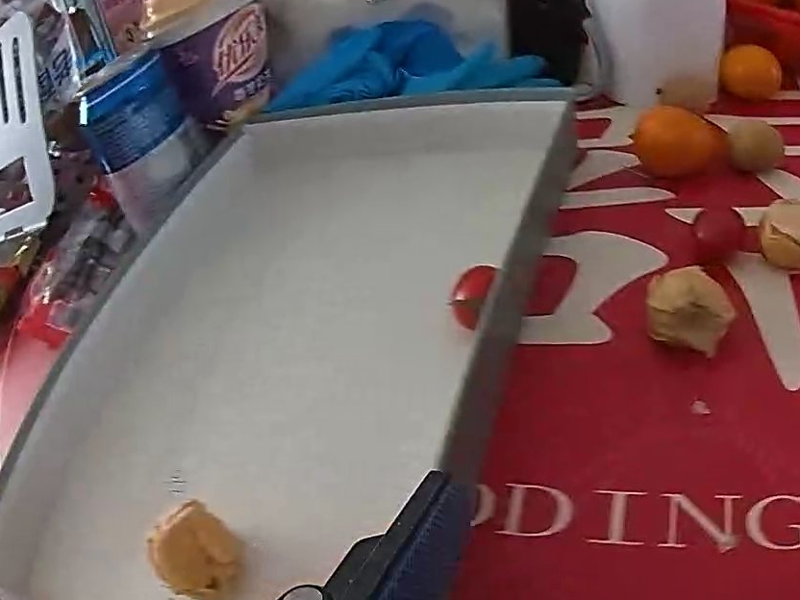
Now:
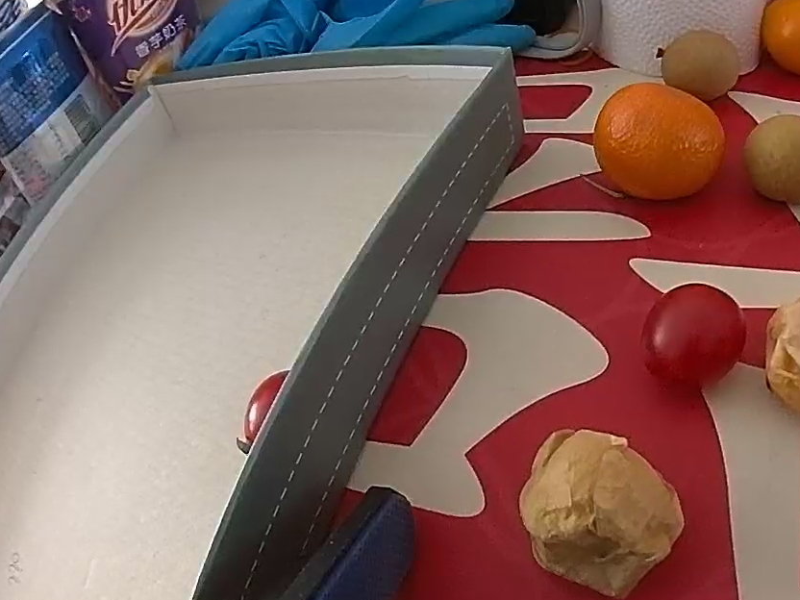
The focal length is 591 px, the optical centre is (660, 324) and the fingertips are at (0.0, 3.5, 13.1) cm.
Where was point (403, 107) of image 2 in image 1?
[490, 132]
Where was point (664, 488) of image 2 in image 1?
[723, 294]
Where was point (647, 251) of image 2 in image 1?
[675, 204]
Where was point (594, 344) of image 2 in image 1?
[656, 251]
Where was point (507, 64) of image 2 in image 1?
[571, 100]
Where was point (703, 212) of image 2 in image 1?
[704, 182]
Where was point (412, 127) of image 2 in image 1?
[498, 146]
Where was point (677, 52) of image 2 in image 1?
[669, 90]
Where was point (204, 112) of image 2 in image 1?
[296, 145]
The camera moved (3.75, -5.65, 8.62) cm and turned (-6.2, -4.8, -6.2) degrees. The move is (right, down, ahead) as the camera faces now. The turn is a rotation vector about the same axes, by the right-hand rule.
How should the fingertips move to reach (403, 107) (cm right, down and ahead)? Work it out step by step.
Same point in image 1: (490, 132)
Lens distortion: too large to triangulate
Depth ≈ 17.5 cm
Right of the camera ≈ -8.6 cm
Down from the camera ≈ -7.3 cm
From the fingertips = (right, down, depth) - fingertips = (-8.6, -7.3, 17.5) - (0.0, 3.5, 13.1) = (-8.6, -10.8, 4.4) cm
Between the fingers? no
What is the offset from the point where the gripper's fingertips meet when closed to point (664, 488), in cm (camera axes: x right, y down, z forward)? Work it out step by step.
Same point in image 1: (723, 294)
Lens distortion: small
Corrected for the turn = (723, 294) rotated by (6.2, 4.8, 6.2) degrees = (781, 238)
Parallax in y = 238 - 488 = -250 px
Pixels from centre = 238 - 324 = -86 px
Depth = (focal length · move down - pixels from centre · move ahead) / parallax = (591 · (-5.65) - (-86) · 8.62) / (-250) = (-3339.15 - (-741.32)) / (-250) = -2597.83 / (-250) = 10.4 cm
Right of the camera = (x - centre x) · depth / focal length = (664 - 660) · 10.4 / 591 = 0.1 cm
Down from the camera = (y - centre y) · depth / focal length = (488 - 324) · 10.4 / 591 = 2.9 cm
From the fingertips = (right, down, depth) - fingertips = (0.1, 2.9, 10.4) - (0.0, 3.5, 13.1) = (0.1, -0.6, -2.7) cm
Between the fingers? maybe
